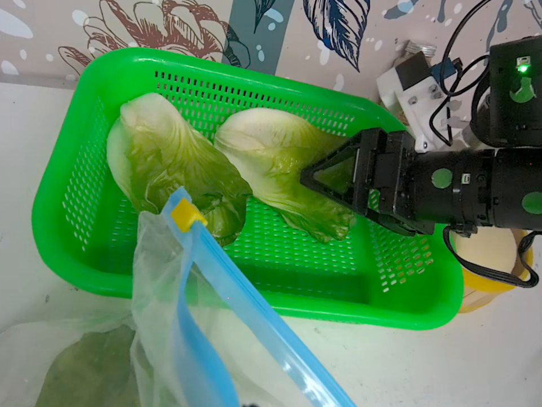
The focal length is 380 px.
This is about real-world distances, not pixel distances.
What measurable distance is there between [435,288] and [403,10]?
39.8 centimetres

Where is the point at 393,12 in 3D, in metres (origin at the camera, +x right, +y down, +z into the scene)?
(0.174, -0.259, 0.576)

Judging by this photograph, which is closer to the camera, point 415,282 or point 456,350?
point 415,282

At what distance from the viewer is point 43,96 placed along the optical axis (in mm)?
446

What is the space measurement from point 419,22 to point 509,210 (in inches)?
16.42

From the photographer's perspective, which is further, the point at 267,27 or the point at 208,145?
the point at 267,27

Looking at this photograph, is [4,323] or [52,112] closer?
[4,323]

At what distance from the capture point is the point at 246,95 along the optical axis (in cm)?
44.5

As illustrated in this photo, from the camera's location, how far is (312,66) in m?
0.61

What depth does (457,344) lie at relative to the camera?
44.9cm

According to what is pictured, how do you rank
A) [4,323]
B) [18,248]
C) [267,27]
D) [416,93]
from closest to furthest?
[4,323] → [18,248] → [416,93] → [267,27]

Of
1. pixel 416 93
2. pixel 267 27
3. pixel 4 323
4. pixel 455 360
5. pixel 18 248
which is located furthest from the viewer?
pixel 267 27

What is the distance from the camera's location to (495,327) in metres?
0.48

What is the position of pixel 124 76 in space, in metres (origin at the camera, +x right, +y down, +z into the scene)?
(-0.157, -0.126, 0.391)

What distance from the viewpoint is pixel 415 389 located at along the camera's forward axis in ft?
1.31

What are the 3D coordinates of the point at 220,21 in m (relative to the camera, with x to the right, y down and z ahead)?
(-0.071, -0.230, 0.513)

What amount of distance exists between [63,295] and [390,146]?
12.26 inches

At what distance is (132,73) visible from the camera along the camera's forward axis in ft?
1.30

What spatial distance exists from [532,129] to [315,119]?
0.25 metres

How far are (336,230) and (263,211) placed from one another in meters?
0.09

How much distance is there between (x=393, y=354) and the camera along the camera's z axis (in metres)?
0.41

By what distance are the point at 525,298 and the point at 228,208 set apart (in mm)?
422

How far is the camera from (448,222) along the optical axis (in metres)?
0.31
